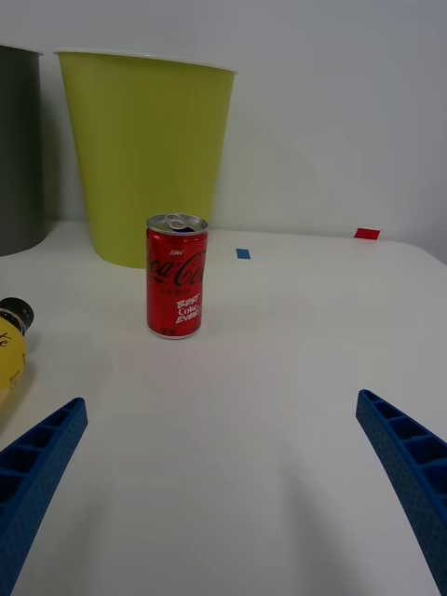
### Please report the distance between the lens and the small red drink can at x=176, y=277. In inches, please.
12.0 in

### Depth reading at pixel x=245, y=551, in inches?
7.3 in

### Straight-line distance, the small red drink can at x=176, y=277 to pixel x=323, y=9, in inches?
17.3 in

